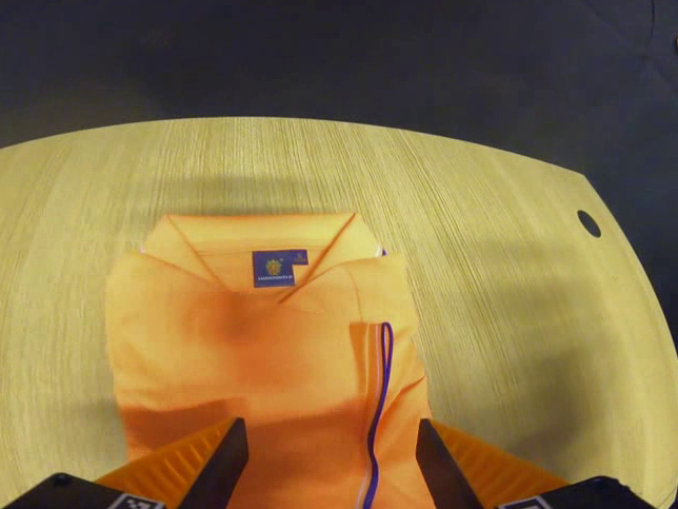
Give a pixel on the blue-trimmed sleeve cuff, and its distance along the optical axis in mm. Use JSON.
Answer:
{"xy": [376, 399], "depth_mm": 191}

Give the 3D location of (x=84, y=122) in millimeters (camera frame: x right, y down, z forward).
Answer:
(-273, -176, 263)

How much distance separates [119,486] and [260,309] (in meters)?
0.15

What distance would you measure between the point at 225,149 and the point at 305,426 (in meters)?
0.30

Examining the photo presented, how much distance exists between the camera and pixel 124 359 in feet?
0.57

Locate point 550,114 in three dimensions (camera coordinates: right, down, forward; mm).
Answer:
(297, -238, 372)

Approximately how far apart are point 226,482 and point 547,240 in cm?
41.8

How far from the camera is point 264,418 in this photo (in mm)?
171

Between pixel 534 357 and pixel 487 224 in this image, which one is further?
pixel 487 224

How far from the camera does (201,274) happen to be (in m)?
0.22

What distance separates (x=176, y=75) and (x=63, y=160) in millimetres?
166

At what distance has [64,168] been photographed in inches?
10.36

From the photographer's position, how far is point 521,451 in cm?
19.3

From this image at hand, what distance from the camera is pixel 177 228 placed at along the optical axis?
23.8 centimetres

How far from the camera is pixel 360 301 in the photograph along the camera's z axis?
230 millimetres

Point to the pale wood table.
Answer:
(6, 305)

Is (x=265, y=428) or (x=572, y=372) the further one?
(x=572, y=372)

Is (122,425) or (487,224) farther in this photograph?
(487,224)

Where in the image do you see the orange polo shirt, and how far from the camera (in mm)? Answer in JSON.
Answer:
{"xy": [259, 357], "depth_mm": 193}

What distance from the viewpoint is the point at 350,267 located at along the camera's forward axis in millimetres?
242
